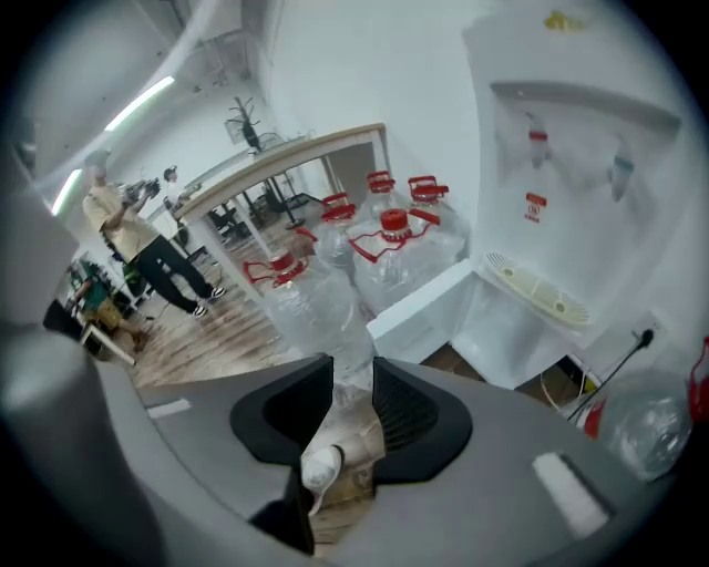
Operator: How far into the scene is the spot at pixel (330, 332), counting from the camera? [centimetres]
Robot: 40.6 cm.
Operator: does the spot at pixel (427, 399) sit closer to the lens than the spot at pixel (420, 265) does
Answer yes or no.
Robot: Yes.
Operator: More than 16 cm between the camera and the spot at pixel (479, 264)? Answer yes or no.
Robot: Yes.
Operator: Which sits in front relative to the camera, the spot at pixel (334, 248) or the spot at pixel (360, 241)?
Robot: The spot at pixel (360, 241).
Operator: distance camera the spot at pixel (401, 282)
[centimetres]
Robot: 37.2 cm.
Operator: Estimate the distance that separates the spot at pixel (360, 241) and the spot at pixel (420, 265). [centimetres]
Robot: 15.1 cm.
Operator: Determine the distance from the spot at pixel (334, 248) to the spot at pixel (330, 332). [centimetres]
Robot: 27.9 cm.
